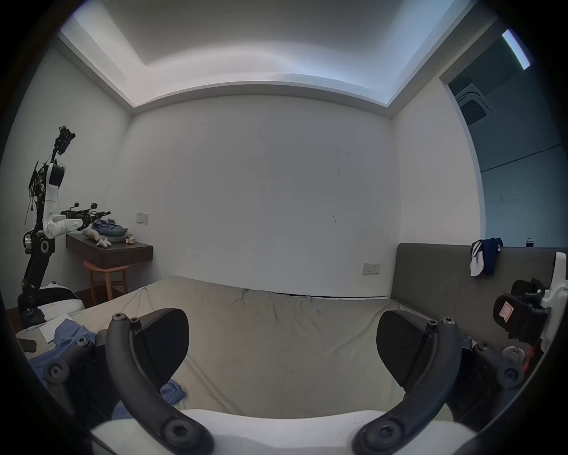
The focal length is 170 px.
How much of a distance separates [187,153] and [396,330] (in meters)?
1.753

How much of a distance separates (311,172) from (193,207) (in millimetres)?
1050

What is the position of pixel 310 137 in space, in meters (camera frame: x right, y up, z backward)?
(0.235, 0.805, -1.348)

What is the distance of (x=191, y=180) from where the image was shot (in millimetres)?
1309

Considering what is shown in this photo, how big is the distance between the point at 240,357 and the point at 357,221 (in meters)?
1.267

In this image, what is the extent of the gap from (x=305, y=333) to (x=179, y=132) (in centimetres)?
199.0

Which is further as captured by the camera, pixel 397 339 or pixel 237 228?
pixel 237 228

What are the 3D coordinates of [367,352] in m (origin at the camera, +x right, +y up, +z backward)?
(0.364, -0.539, -0.546)

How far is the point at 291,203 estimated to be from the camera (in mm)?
1326

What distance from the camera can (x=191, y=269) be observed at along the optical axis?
128.6 cm

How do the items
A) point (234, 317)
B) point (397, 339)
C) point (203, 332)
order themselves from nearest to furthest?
1. point (397, 339)
2. point (203, 332)
3. point (234, 317)

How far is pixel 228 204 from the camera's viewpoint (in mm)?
1312

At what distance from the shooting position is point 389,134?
137.3cm

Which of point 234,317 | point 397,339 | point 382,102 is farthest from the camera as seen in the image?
point 382,102

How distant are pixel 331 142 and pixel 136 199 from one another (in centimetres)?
200.6

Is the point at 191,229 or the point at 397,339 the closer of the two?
the point at 397,339

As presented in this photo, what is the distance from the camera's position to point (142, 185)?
50.85 inches

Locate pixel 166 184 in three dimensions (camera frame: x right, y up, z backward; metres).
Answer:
(-1.107, 0.409, -1.300)

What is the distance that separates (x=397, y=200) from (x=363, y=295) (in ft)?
3.077

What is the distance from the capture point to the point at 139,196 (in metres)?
1.287

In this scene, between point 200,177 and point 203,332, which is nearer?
point 203,332

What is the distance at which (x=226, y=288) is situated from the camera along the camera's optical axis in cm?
122.1

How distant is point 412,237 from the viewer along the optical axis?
117.0 cm
